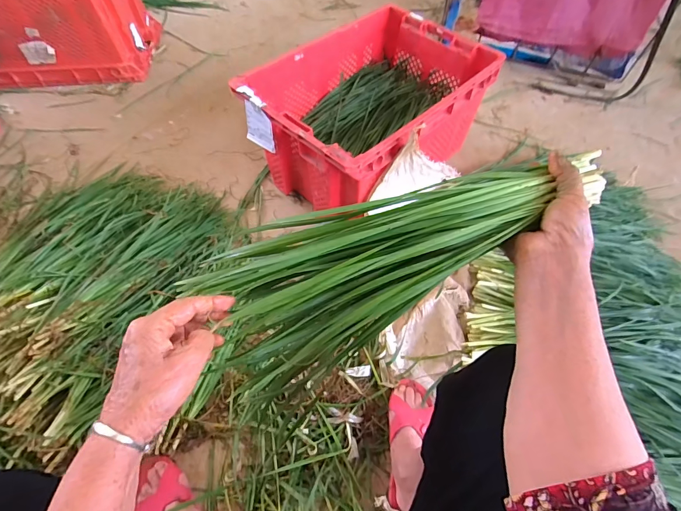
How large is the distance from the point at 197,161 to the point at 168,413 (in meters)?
1.07

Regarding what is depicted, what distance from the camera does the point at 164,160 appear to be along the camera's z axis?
1.21 metres

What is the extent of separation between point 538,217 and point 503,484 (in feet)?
0.81

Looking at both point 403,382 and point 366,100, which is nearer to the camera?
point 403,382

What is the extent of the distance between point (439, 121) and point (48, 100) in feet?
4.76

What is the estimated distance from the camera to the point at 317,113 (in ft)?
3.74

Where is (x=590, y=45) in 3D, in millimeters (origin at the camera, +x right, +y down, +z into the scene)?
(1011, -848, 1512)

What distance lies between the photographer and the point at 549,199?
367mm

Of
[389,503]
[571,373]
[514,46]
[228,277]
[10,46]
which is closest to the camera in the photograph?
[571,373]

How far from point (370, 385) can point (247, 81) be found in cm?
79.5

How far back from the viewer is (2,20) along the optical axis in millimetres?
1271

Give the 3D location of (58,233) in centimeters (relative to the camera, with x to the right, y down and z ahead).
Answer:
(-71.0, -5.5, 94.1)

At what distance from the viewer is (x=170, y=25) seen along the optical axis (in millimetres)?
1702

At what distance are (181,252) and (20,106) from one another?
1.07 m

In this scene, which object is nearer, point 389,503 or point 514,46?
point 389,503

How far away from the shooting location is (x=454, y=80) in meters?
1.13

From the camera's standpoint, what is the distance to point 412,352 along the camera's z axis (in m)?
0.87

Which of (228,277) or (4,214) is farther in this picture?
(4,214)

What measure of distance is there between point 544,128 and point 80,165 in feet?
5.27

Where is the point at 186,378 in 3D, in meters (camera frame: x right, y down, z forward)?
(-0.124, 0.100, 0.302)

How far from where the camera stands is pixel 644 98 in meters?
1.52

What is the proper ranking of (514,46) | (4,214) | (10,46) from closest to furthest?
(4,214) < (10,46) < (514,46)

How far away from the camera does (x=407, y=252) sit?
363mm
